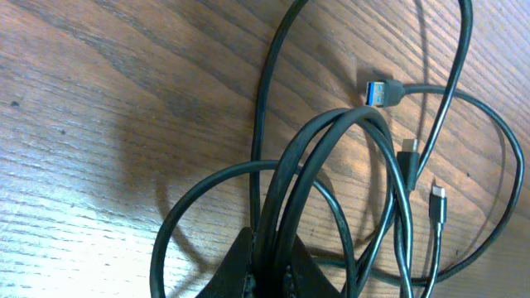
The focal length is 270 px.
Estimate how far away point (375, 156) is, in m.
0.163
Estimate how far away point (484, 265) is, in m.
0.231
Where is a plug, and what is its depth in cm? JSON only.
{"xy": [385, 91], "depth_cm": 15.1}
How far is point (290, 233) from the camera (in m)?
0.074
